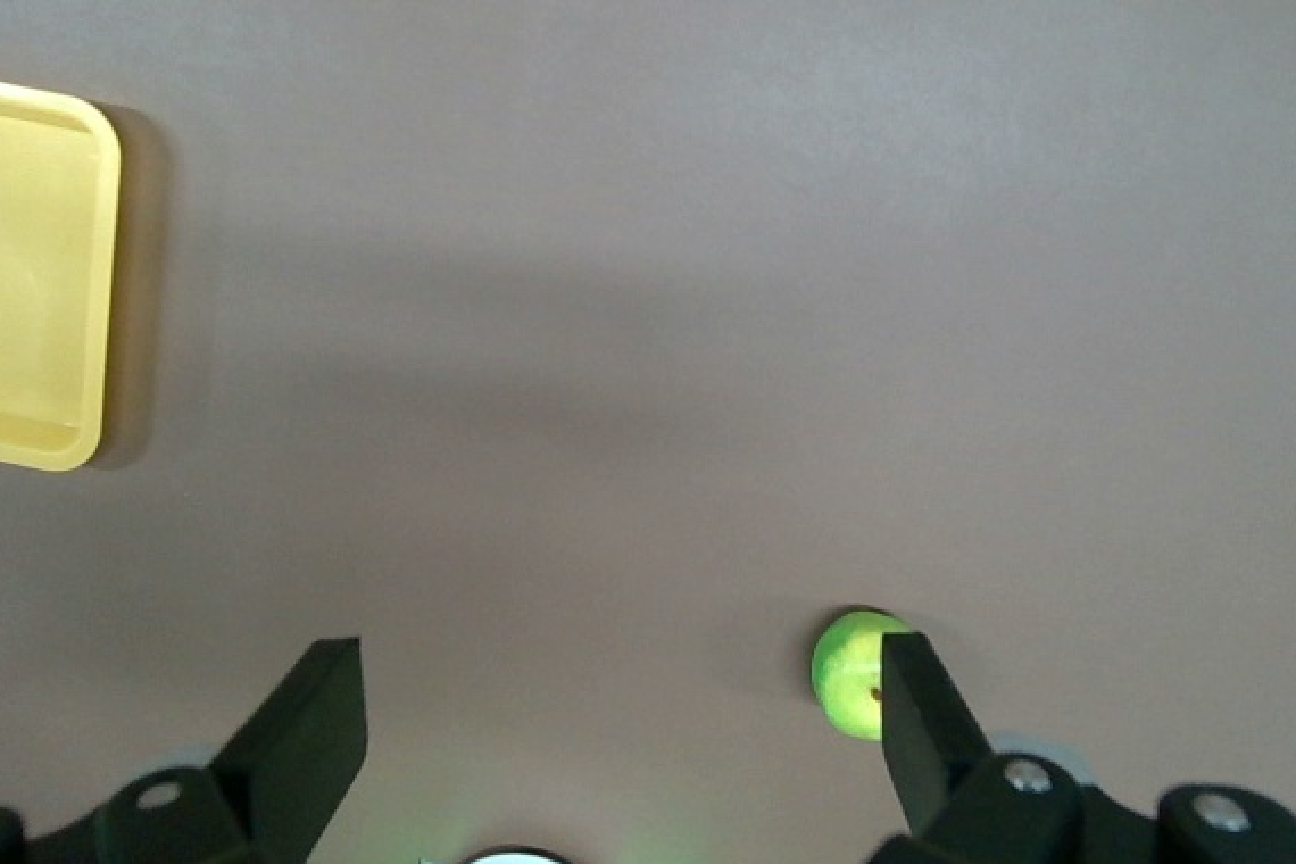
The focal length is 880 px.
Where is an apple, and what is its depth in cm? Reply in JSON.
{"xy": [849, 646], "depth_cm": 58.8}
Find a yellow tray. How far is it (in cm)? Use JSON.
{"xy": [30, 155], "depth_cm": 60.4}
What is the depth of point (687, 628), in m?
0.65
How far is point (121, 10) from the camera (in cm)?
58.9
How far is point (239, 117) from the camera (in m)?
0.60
